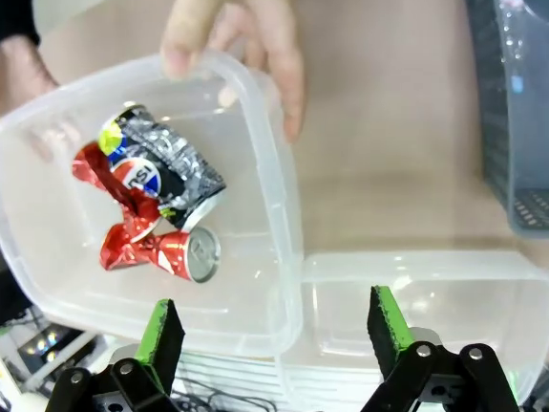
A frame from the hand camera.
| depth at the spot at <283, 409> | 29 in |
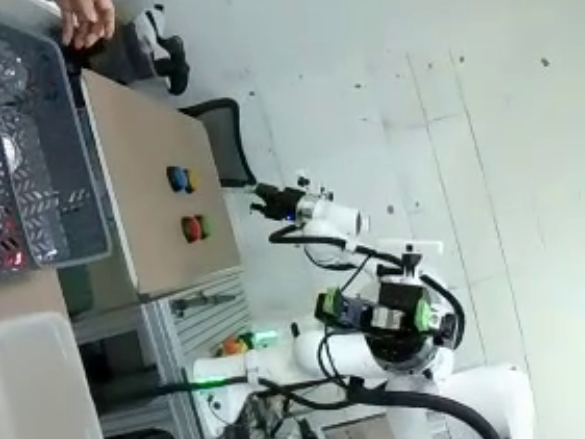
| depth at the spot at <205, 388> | 74 in |
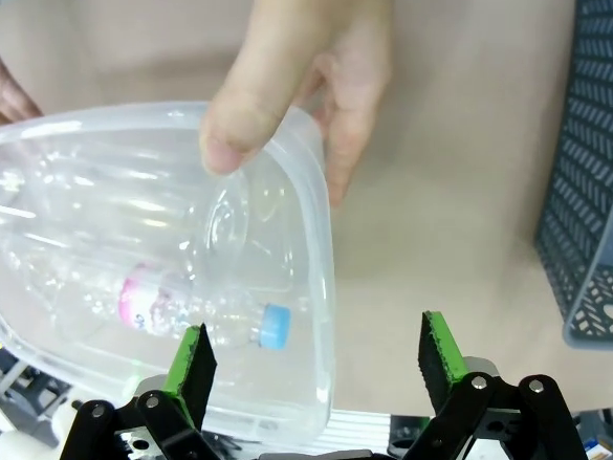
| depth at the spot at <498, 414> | 4 in |
